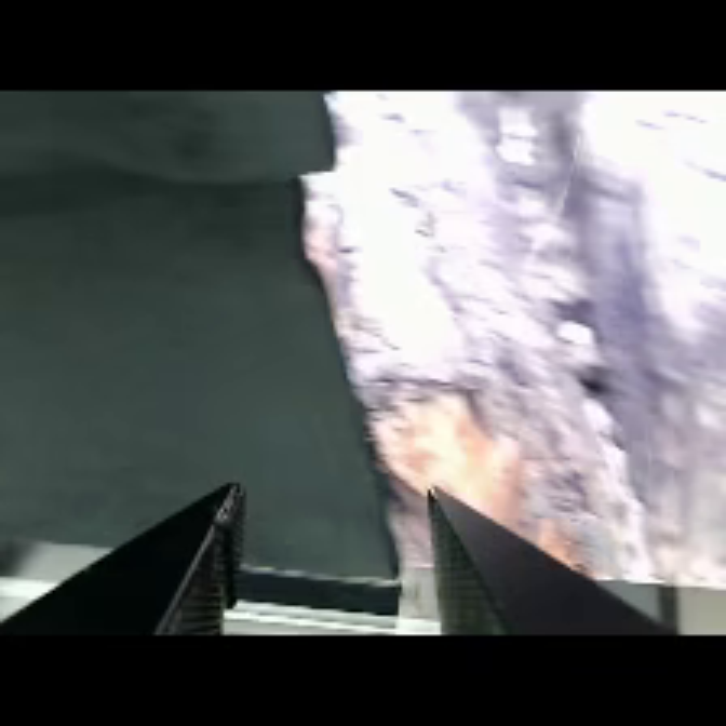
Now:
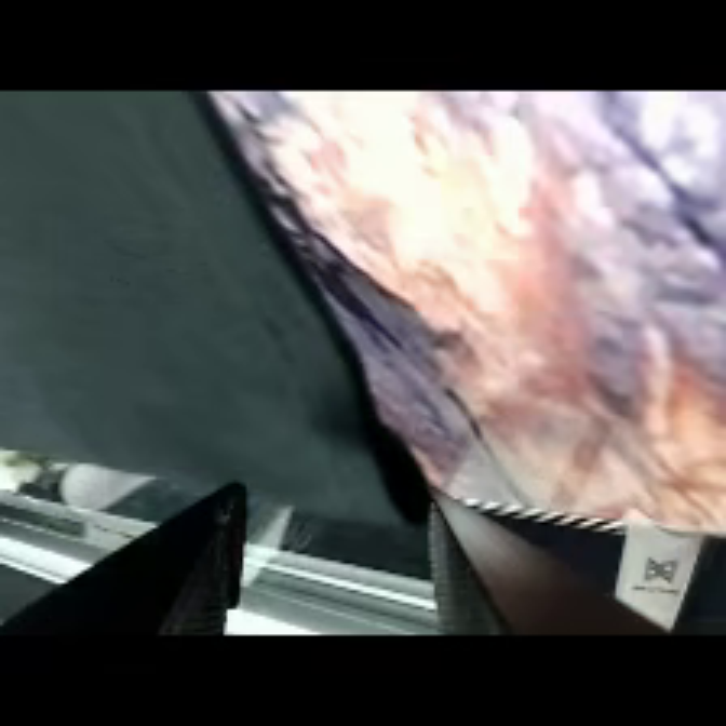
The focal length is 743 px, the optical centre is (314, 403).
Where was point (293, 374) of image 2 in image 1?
[341, 503]
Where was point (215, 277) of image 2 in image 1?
[314, 456]
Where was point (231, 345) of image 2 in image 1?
[307, 487]
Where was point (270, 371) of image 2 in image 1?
[327, 501]
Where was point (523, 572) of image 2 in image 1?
on the gripper
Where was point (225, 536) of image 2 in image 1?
on the gripper
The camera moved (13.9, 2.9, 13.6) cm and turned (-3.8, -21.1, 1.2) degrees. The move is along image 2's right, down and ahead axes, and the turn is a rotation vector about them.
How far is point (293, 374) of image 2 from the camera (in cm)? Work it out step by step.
Same point in image 1: (341, 503)
Lens distortion: small
With the camera's turn undone = (341, 503) rotated by (3.8, 21.1, -1.2) degrees = (633, 455)
Shift in x = 633 - 293 = 340 px
Pixels from centre = 633 - 314 = 319 px
Depth = (focal length × move right - pixels from centre × move ahead) / shift = (743 × 13.9 - 319 × 13.6) / 340 = (10327.7 - 4338.4) / 340 = 5989.3 / 340 = 17.6 cm
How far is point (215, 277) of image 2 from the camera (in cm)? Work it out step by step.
Same point in image 1: (314, 456)
Lens distortion: small
With the camera's turn undone = (314, 456) rotated by (3.8, 21.1, -1.2) degrees = (601, 405)
Shift in x = 601 - 215 = 386 px
Pixels from centre = 601 - 314 = 287 px
Depth = (focal length × move right - pixels from centre × move ahead) / shift = (743 × 13.9 - 287 × 13.6) / 386 = (10327.7 - 3903.2) / 386 = 6424.5 / 386 = 16.6 cm
